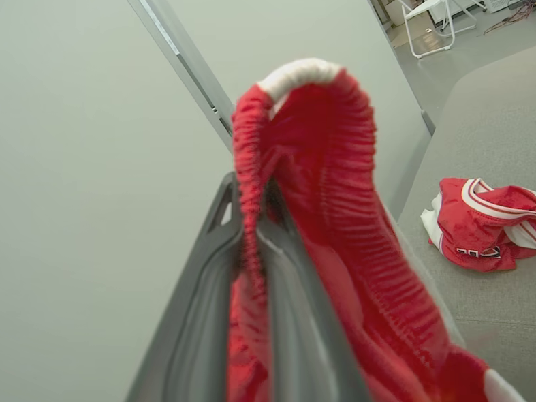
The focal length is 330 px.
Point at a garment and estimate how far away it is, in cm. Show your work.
Pixel: (494, 227)
Edges: (492, 270), (509, 186)
Span in the image = sqrt((509 - 492)^2 + (270 - 186)^2) = 86 px
Physical span ≈ 12.5 cm
Depth = focal length * physical span / span in the image = 330 * 12.5 / 86 = 48.0 cm
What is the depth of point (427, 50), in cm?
323.4
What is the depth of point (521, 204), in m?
0.441
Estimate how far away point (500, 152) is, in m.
0.681
